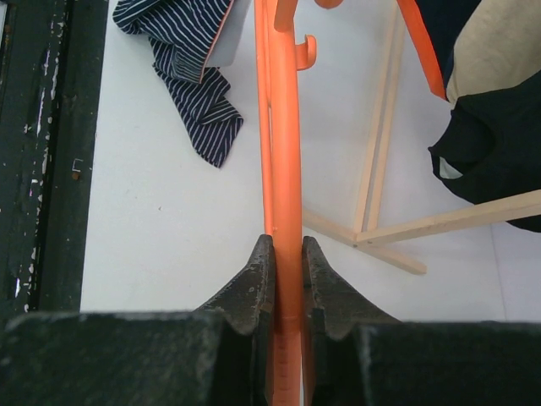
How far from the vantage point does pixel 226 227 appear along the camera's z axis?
434mm

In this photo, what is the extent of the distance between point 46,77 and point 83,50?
5.2cm

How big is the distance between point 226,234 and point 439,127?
1.568 ft

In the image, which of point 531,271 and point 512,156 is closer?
point 512,156

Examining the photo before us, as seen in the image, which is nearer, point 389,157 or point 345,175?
point 345,175

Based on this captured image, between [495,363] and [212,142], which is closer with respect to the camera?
[495,363]

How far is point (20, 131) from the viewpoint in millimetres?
361

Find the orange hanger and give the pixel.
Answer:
[286,169]

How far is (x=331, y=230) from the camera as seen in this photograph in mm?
481

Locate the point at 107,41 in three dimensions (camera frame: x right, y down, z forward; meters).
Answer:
(-0.183, -0.183, 0.422)

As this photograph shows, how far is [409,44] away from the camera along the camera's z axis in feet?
2.255

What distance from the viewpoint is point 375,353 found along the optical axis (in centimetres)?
3.2

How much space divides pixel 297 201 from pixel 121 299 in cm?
31.0

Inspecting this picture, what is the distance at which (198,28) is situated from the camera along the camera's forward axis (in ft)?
1.171

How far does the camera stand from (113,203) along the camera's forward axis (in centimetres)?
38.6

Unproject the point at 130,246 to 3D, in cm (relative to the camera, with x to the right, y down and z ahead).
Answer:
(-14.3, 4.5, 38.3)

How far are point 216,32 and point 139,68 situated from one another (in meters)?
0.130

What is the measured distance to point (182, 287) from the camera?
397 mm
